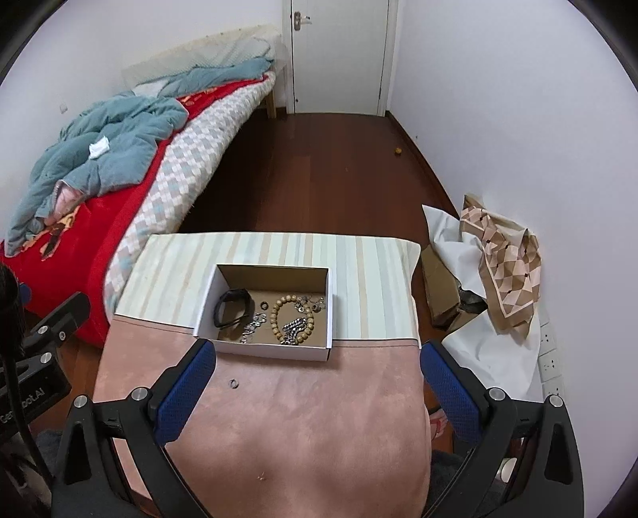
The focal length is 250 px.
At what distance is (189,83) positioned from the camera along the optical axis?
1.280m

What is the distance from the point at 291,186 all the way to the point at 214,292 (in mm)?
1071

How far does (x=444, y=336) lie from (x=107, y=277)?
103.8cm

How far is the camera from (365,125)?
1.844 m

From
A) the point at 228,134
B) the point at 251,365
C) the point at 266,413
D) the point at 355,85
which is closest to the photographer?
the point at 266,413

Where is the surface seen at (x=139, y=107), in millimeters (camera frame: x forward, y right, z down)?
(660, -758, -697)

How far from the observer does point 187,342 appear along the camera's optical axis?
1.163 feet

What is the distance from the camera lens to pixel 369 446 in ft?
0.893

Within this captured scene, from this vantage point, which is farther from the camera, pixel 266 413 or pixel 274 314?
pixel 274 314

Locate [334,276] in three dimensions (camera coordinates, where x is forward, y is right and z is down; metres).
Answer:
(0.432, 0.031, 0.011)

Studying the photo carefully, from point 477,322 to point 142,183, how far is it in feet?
3.572

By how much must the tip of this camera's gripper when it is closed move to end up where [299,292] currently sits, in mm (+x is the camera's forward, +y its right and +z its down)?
(279, -31, 0)

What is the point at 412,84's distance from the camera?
1314mm

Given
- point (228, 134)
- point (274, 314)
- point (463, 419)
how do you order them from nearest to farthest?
point (463, 419), point (274, 314), point (228, 134)

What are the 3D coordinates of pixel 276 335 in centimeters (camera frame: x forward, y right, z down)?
(36.3, -6.1, 9.9)

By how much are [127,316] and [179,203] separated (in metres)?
0.338

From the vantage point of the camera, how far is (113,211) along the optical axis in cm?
46.6

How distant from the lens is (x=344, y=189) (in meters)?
1.288

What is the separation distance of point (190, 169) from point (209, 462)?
2.441 ft

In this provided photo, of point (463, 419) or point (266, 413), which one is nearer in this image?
point (463, 419)

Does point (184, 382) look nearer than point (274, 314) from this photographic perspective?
Yes

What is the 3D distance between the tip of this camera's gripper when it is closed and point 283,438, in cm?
25.0

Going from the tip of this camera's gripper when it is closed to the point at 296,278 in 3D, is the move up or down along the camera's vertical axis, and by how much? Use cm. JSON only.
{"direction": "up", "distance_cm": 2.5}

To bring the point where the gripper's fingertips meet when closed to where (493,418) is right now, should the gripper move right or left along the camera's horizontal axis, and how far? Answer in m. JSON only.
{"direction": "right", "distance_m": 0.053}

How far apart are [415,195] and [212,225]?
43.68 inches

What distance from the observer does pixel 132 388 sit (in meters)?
0.296

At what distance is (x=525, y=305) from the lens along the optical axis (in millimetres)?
512
